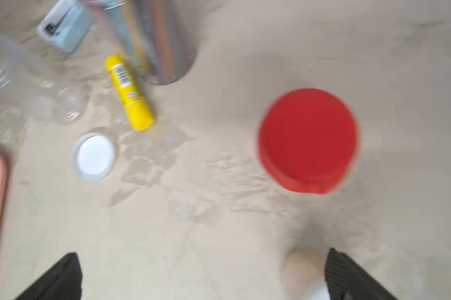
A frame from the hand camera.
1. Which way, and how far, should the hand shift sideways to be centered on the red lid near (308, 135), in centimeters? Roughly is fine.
right: 7
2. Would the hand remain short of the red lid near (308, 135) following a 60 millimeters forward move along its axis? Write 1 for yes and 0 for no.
1
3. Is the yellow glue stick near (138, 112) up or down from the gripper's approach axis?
down
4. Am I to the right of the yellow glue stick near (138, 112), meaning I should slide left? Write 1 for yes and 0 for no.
1
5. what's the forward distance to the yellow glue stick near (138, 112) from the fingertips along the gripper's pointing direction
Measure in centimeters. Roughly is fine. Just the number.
22
